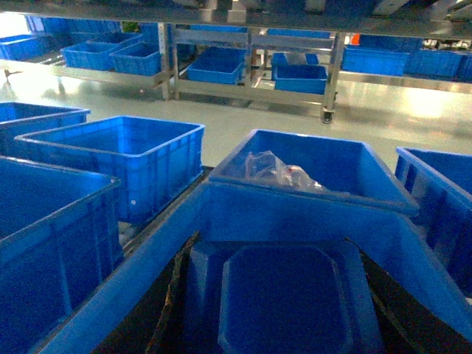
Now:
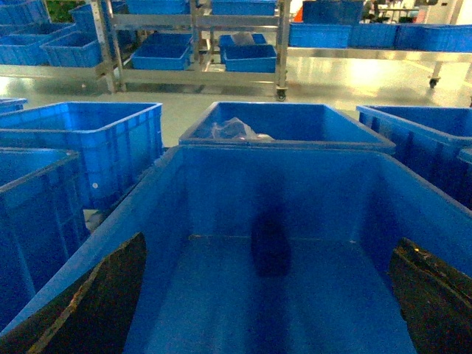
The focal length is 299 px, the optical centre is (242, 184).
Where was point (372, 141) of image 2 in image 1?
[398, 198]
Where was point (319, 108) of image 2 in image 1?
[357, 148]
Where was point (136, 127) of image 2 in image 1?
[177, 150]
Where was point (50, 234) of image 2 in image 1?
[87, 251]
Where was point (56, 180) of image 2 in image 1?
[99, 204]
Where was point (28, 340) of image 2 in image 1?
on the gripper
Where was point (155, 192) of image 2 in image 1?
[178, 231]
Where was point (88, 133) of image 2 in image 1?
[133, 158]
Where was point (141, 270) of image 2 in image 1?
on the gripper
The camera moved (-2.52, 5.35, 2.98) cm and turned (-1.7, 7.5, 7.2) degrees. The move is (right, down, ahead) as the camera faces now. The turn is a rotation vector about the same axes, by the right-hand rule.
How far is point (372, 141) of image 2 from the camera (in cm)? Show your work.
Same point in image 1: (398, 198)
Lens distortion: small
With the camera's turn undone = (398, 198) rotated by (1.7, -7.5, -7.2) degrees = (351, 172)
Parallax in y = 172 - 141 = 31 px
Pixels from centre = 172 - 184 = -12 px
Depth = (focal length × move down - pixels from centre × move ahead) / parallax = (299 × 5.35 - (-12) × 2.98) / 31 = (1599.65 - (-35.76)) / 31 = 1635.41 / 31 = 52.8 cm
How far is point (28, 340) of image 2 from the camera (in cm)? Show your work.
Same point in image 1: it moves with the camera, so can't triangulate
Depth by eye ≈ 6.1 cm
